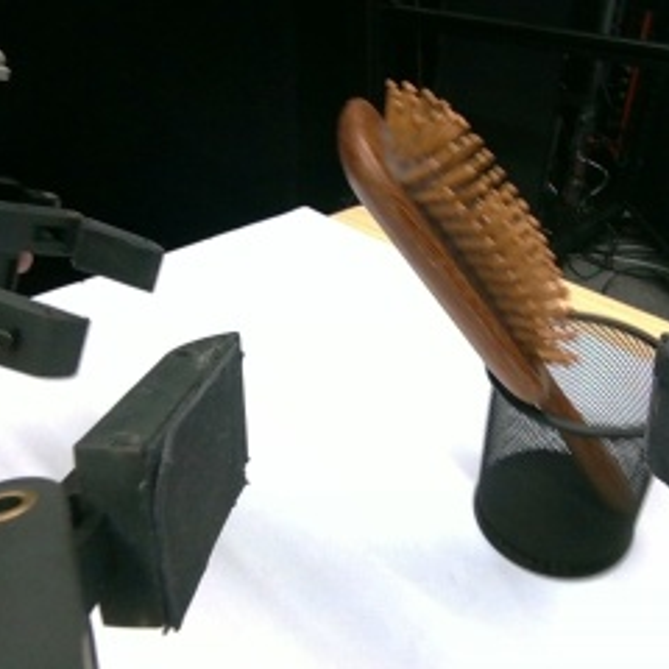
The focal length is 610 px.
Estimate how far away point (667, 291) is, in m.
1.829
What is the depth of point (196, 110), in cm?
132.2
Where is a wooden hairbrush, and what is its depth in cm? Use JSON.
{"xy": [439, 196], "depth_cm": 18.9}
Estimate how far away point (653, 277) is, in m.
1.889
